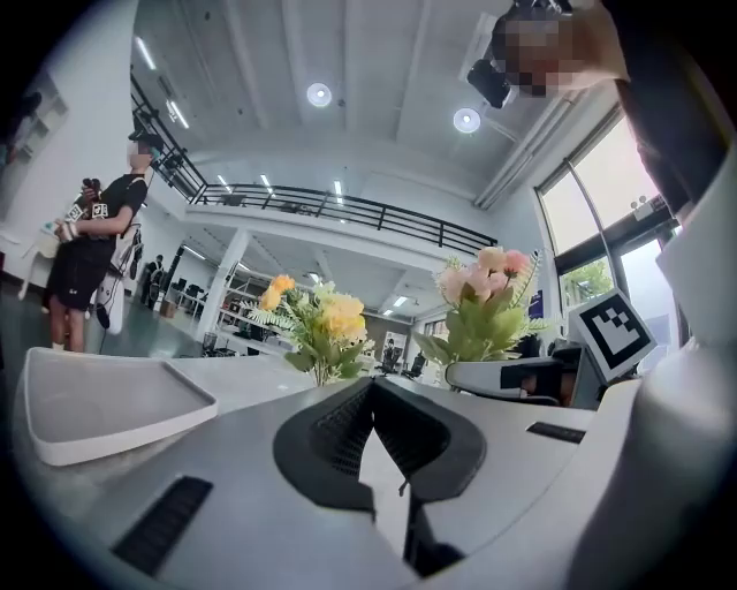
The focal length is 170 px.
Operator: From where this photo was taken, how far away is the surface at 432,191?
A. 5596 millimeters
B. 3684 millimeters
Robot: B. 3684 millimeters
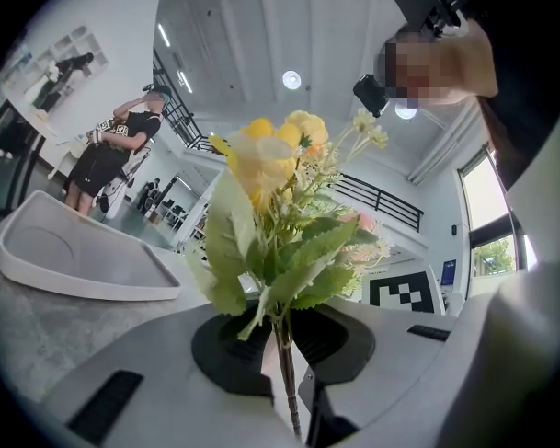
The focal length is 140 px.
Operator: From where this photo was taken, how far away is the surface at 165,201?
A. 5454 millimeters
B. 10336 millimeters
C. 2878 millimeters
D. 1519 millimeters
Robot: A. 5454 millimeters
